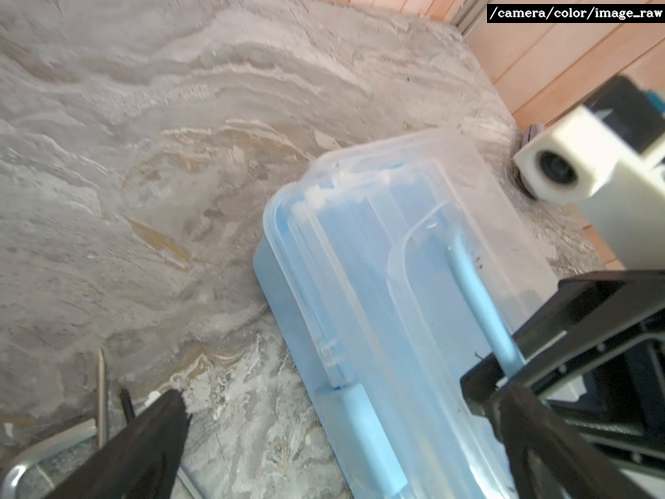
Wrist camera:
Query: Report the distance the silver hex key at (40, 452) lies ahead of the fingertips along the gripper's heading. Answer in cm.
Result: 3.7 cm
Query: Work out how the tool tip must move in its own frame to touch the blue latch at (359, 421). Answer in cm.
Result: Right: 1.0 cm; down: 6.2 cm; forward: 3.6 cm
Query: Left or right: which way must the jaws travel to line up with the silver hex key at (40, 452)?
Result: Left
